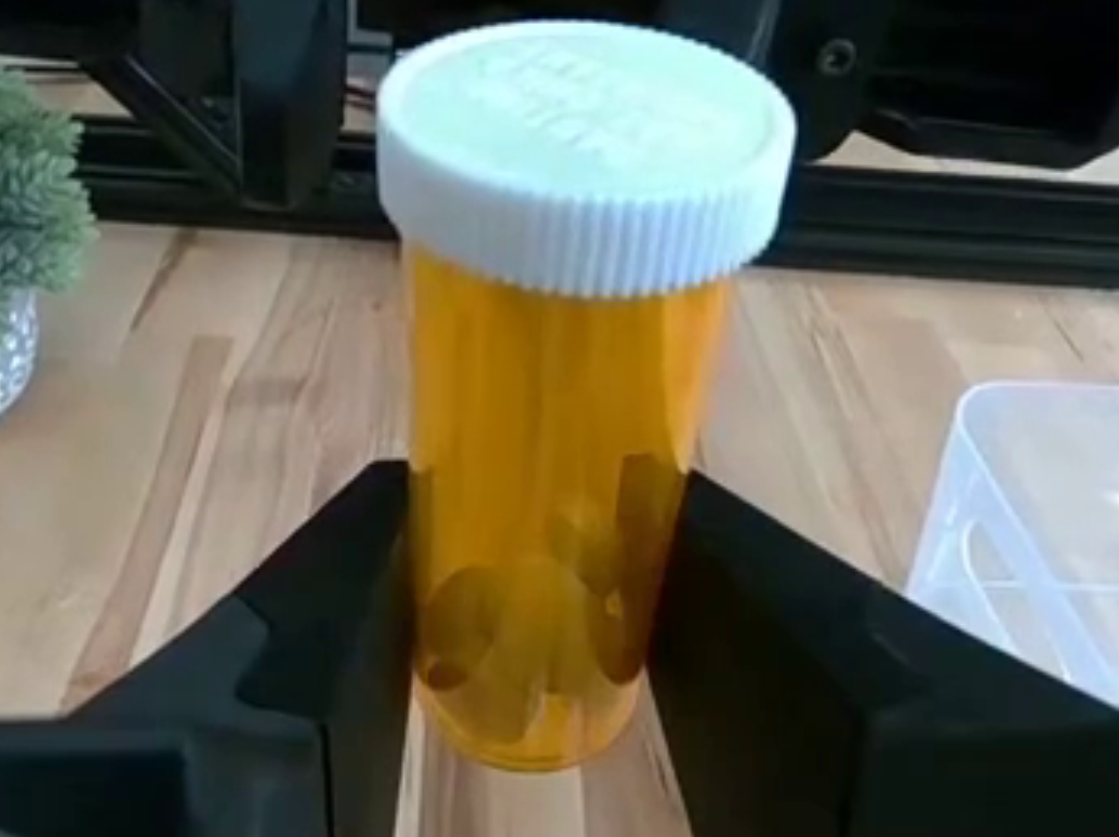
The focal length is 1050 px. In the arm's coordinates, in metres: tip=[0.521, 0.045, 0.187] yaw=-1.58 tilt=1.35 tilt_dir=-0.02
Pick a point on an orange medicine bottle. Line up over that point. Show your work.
Orange medicine bottle: at (562, 439)
Where the gripper would land: (544, 498)
Offset right in the image ≈ -0.003 m
Offset up in the image ≈ -0.022 m (measured in the arm's xy plane; from this camera angle, the point appears above the landing spot)
Image right, in the arm's axes = (cos(yaw), sin(yaw)) = (cos(-1.58), sin(-1.58)) = (-0.009, -1.000)
Image up, in the arm's axes = (-sin(yaw), cos(yaw)) = (1.000, -0.009)
Move = offset right * image right + offset up * image up = -0.003 * (-0.009, -1.000) + (-0.022) * (1.000, -0.009) = (-0.022, 0.003) m
Goal = tip + move = (0.521, 0.045) + (-0.022, 0.003) = (0.499, 0.048) m
Distance to move = sqrt((-0.022)^2 + 0.003^2) = 0.022 m
Lined up before the move (within 0.02 m)? 0.022 >= 0.02, so no
